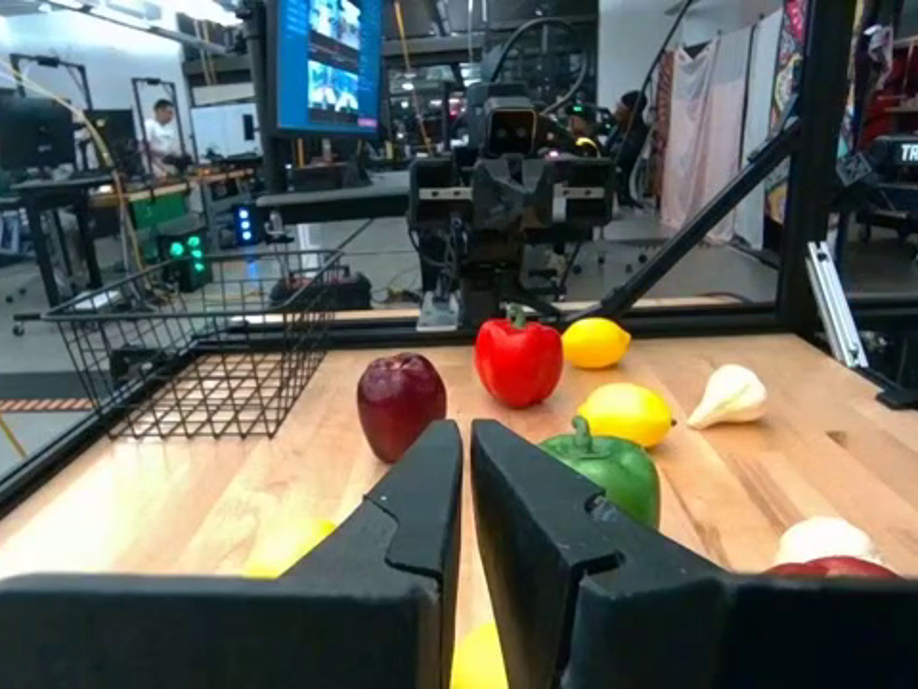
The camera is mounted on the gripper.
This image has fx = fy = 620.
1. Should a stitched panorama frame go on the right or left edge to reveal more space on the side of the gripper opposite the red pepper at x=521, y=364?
Left
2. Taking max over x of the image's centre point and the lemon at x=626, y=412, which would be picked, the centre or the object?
The object
